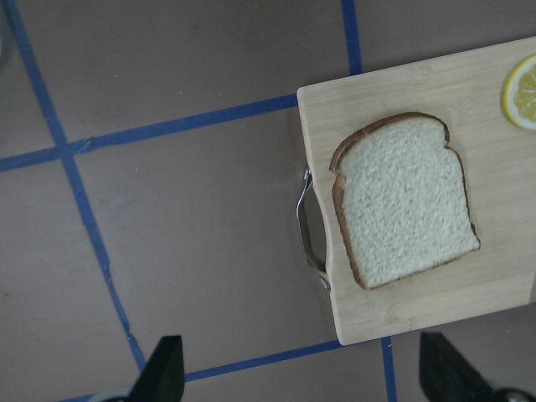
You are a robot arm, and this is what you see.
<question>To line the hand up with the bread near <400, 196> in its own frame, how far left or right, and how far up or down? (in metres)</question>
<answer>right: 0.094 m, then up: 0.044 m</answer>
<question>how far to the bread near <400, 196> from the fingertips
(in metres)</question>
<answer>0.193 m</answer>
